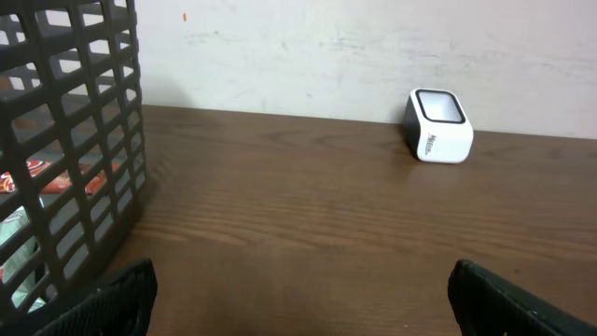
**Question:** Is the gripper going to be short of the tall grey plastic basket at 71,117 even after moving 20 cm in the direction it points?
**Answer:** Nope

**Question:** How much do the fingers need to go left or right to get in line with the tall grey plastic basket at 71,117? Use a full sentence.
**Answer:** The left-right offset of the tall grey plastic basket at 71,117 with respect to the end effector is 14.5 cm left.

